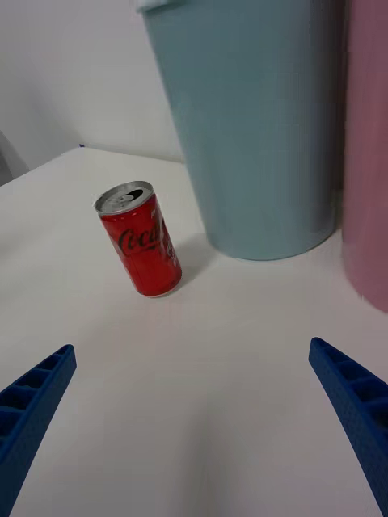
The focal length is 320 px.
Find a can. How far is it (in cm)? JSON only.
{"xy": [140, 238], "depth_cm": 27.2}
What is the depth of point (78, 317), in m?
0.322
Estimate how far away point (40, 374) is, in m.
0.119
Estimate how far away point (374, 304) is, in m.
0.249
